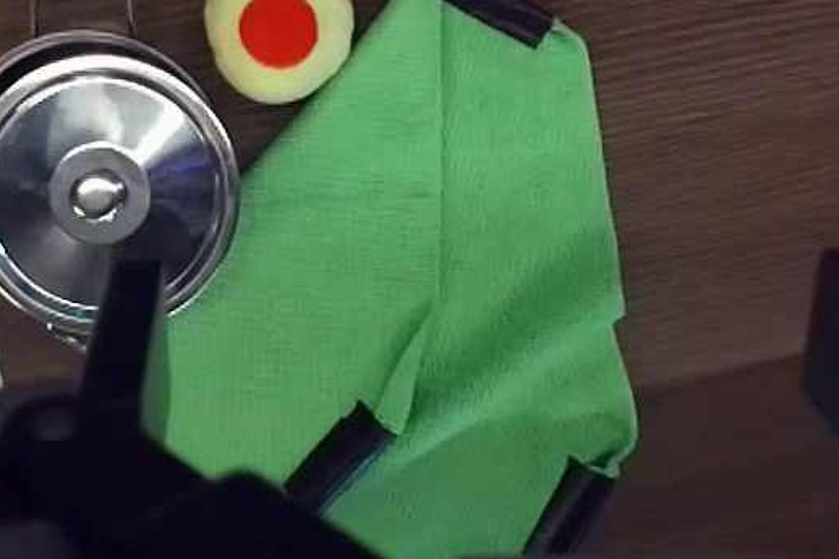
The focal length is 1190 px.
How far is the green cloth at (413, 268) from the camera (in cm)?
46.6
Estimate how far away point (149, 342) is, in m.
0.133
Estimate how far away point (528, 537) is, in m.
0.474
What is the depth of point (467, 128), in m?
0.453
